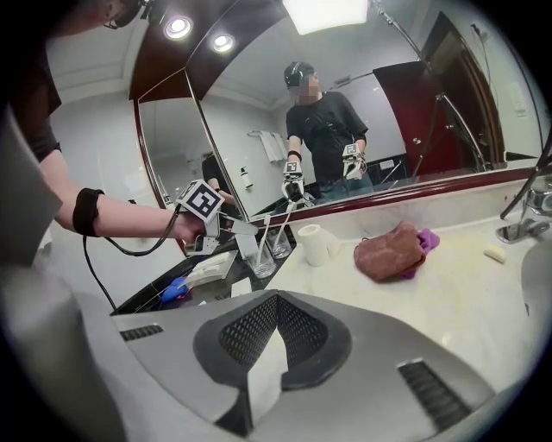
the depth at the point at x=343, y=299?
About 0.220 metres.

If I'm looking through this camera, how far away is the point at x=208, y=236?
About 0.256 metres.

Estimate the real-world distance between the point at x=342, y=251 and the point at x=208, y=236.
About 0.360 metres.

Which one is deeper in the image, the point at x=251, y=203 or the point at x=306, y=267?
The point at x=251, y=203.

Based on this photo, what's the distance between the point at x=343, y=299 and the point at x=306, y=267?
About 0.153 metres.

